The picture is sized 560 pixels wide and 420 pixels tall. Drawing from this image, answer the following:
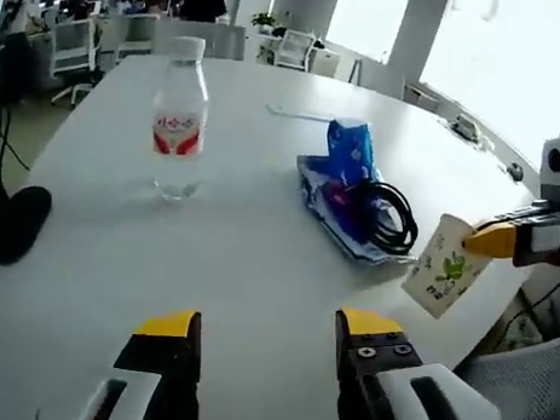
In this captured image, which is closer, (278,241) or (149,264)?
(149,264)

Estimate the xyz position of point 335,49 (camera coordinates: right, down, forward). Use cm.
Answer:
(97.6, -271.0, 364.7)

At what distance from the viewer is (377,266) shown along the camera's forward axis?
0.28 metres

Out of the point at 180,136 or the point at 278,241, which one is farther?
the point at 278,241

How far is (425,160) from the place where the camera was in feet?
2.05

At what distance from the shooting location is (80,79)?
72.21 inches

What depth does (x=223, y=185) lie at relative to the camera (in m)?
0.32

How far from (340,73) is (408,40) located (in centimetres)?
136.0

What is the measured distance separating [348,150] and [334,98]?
55.5 centimetres

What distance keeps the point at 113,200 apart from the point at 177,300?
0.14m

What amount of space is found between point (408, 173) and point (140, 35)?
2584mm

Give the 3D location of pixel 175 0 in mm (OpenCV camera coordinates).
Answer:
(-1261, -2591, 2174)

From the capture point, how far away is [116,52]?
176.7cm

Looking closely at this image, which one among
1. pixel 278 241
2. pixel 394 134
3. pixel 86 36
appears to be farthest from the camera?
pixel 86 36

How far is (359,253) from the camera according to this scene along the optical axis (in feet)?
0.87

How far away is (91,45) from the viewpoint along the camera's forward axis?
5.032 feet

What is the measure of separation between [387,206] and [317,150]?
0.592 feet

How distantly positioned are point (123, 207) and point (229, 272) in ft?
0.45

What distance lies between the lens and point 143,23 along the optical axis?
1.67 m

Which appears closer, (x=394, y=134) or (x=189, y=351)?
(x=189, y=351)

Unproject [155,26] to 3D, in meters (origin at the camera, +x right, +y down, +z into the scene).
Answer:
(-0.522, -0.779, 0.780)

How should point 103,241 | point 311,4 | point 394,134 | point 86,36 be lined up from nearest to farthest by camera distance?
point 103,241, point 394,134, point 86,36, point 311,4

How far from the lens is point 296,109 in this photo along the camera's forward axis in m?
0.61
